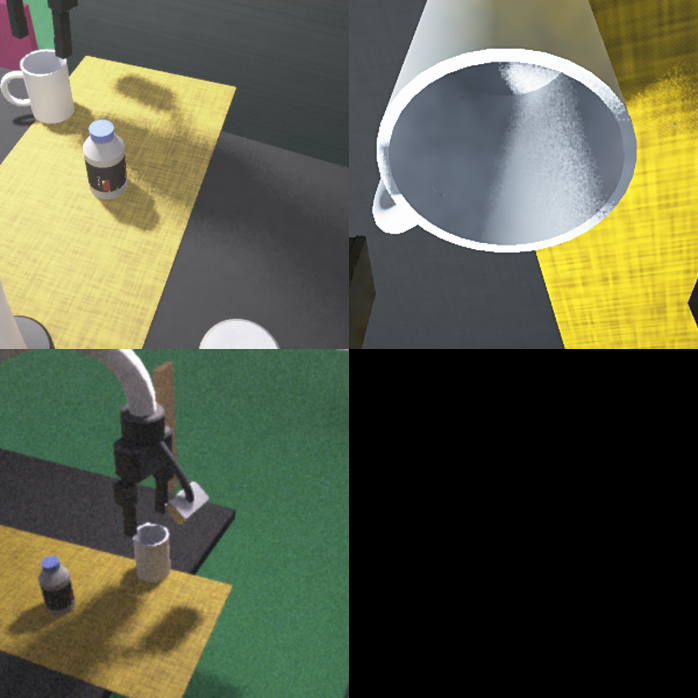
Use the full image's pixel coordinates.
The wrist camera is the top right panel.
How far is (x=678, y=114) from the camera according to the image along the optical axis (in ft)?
0.727

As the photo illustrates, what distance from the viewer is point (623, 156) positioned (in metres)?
0.123

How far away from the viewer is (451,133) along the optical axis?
172mm

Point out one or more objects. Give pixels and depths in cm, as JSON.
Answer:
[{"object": "mug", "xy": [505, 119], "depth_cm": 19.3}]

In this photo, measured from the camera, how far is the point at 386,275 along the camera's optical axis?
0.298m

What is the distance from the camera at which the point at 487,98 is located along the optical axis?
0.203 metres

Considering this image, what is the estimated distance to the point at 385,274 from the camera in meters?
0.297

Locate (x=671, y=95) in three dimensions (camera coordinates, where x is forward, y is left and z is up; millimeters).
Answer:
(215, -65, 35)

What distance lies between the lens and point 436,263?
11.44 inches

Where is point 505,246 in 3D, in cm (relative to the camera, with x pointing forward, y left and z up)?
(14.2, 0.6, -2.1)

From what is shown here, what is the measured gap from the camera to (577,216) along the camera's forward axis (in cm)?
13.9
